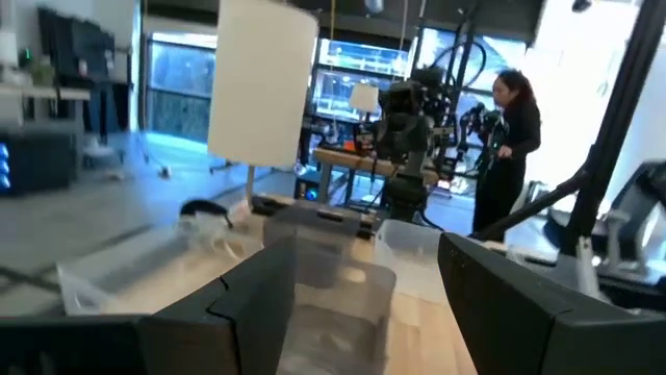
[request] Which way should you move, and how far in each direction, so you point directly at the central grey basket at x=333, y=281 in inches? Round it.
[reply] left: 1 inch, down: 9 inches
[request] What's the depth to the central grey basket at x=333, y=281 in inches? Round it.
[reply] about 19 inches
